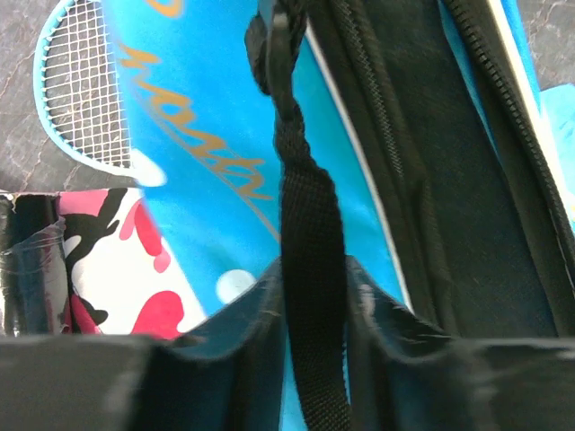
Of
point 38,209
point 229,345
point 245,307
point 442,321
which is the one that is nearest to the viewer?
point 229,345

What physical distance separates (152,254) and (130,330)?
55 mm

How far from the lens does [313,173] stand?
0.377ft

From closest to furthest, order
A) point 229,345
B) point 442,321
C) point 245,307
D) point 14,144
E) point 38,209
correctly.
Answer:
point 229,345, point 245,307, point 442,321, point 38,209, point 14,144

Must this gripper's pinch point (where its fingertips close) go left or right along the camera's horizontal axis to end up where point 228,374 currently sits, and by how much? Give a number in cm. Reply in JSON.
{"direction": "left", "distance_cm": 1.9}

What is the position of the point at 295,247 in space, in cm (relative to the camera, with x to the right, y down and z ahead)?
(0.3, 1.0, 11.8)

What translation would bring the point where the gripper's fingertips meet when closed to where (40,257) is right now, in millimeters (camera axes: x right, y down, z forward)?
(-166, 7, 109)

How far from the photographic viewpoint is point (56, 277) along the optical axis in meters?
0.27

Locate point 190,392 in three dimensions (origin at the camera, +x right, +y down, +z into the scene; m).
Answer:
(-0.011, 0.021, 0.047)

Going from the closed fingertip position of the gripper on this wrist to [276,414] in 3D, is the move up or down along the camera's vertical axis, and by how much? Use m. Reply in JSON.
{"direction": "down", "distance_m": 0.035}

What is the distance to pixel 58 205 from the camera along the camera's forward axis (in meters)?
0.28

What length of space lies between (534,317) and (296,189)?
0.10m

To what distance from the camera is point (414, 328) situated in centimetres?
8.0

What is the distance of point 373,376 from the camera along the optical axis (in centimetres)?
6.7

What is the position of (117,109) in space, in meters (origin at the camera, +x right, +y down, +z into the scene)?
(-0.139, -0.087, 0.331)

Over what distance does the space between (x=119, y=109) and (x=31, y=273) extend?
14.7 cm

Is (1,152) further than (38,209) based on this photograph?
Yes

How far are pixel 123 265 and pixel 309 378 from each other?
21.2 cm

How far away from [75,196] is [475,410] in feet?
1.11

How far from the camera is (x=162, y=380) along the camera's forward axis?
3.9cm

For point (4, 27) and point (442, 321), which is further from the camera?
point (4, 27)

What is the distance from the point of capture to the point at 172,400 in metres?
0.04

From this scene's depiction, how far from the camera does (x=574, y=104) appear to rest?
0.24 metres

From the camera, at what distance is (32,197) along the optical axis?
0.25 m

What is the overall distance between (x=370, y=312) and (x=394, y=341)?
0.02 m

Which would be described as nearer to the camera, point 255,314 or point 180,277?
point 255,314

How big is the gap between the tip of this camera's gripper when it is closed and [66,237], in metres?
0.24
